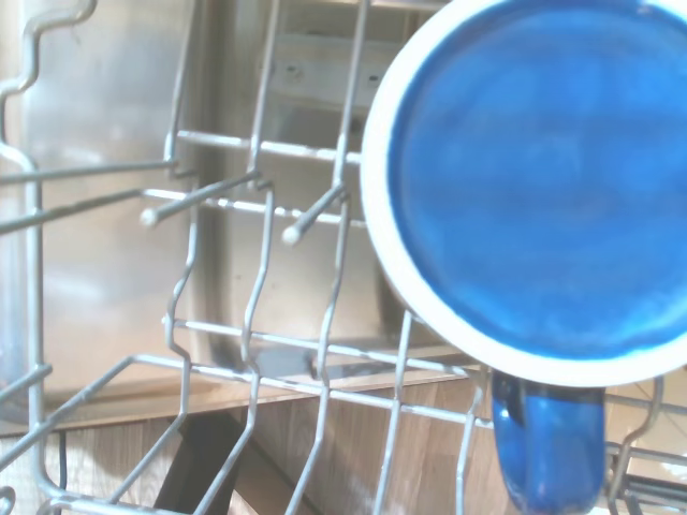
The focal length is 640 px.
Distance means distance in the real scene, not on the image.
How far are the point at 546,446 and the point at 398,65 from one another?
0.284 feet

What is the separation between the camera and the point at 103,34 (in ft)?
0.958

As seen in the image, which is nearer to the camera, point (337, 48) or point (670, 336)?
point (670, 336)

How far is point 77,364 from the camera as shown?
33.1 cm

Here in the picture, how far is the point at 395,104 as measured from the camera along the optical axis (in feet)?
0.439

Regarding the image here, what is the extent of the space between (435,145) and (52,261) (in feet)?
0.810

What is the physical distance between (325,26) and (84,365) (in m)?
0.206

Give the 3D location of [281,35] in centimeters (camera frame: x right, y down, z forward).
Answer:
(-3.1, -9.8, 28.1)

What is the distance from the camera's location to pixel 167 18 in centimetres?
29.5

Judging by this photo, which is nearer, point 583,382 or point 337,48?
point 583,382

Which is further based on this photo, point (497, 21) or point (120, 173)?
point (120, 173)

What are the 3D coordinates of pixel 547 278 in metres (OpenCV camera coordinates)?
(0.041, 0.004, 0.135)

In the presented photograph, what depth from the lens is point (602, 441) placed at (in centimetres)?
14.0

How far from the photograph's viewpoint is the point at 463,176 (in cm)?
13.7

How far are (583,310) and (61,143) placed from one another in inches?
10.30

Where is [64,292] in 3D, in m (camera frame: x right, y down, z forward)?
(-0.143, 0.016, 0.324)

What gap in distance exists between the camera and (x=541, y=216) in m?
0.136

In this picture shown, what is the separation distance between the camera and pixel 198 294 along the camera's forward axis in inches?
14.19

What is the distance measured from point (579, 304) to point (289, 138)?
0.650 ft

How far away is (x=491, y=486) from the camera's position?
93.6 centimetres

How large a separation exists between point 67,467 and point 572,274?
3.133ft
